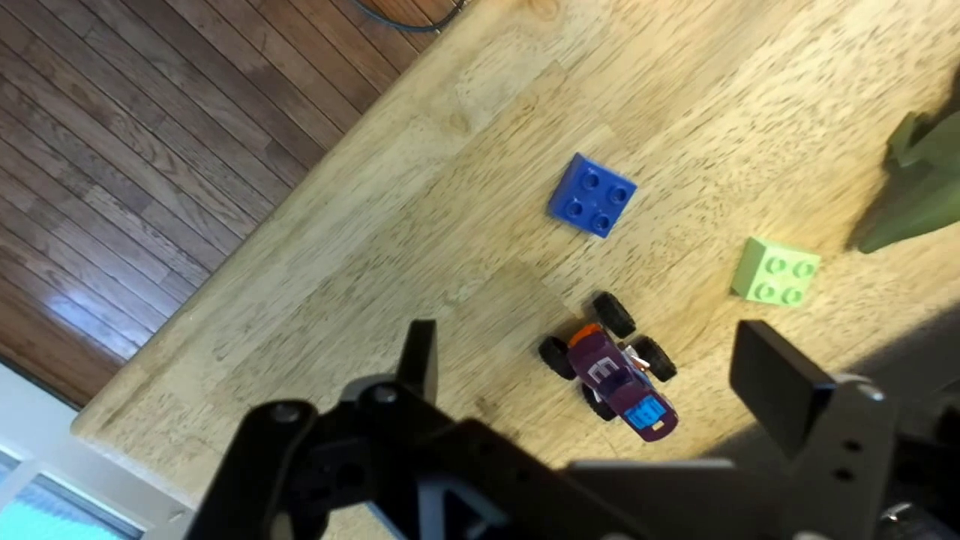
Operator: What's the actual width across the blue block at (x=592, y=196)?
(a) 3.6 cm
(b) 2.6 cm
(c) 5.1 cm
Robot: (a) 3.6 cm
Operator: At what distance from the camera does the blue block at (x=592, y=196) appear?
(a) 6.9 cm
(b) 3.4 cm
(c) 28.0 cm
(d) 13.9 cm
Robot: (c) 28.0 cm
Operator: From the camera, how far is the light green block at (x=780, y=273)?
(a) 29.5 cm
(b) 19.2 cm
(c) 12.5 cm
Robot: (a) 29.5 cm
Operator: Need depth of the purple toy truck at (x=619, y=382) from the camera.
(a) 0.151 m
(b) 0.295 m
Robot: (b) 0.295 m
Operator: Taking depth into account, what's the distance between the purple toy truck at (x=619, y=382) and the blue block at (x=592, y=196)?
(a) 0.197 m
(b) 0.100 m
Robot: (b) 0.100 m
